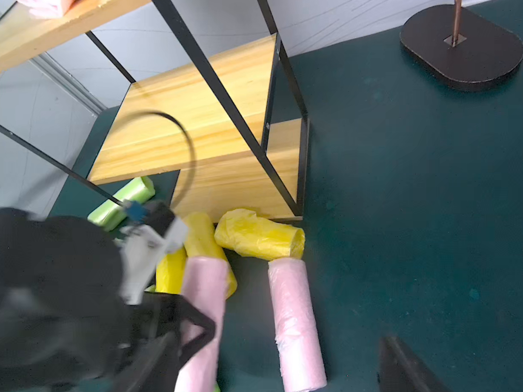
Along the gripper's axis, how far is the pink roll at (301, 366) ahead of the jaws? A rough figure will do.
Roughly 0.15 meters
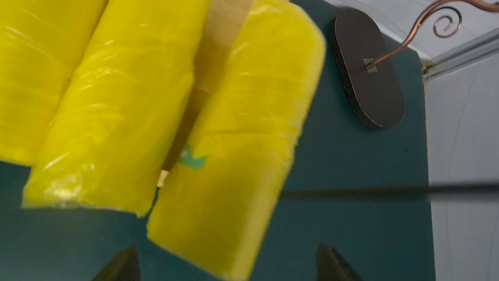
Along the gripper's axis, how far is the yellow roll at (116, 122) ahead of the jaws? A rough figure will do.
Roughly 0.04 meters
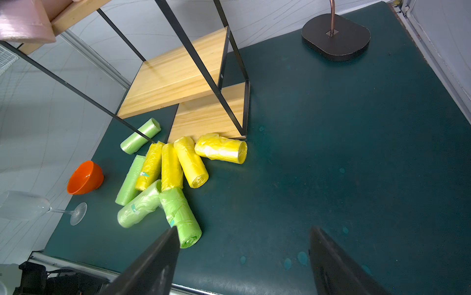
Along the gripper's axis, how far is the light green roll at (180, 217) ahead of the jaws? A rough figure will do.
Roughly 0.20 meters
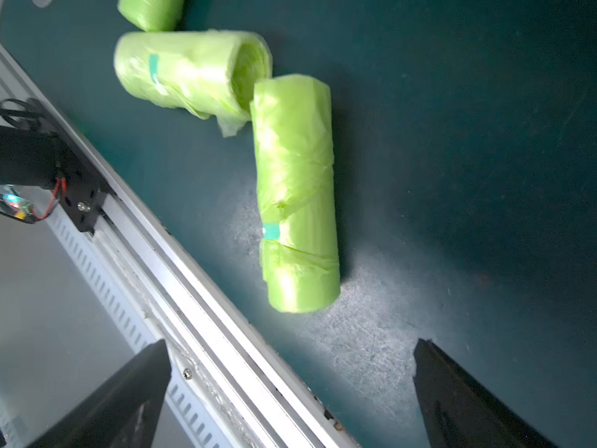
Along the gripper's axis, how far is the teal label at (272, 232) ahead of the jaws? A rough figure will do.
Roughly 0.08 meters
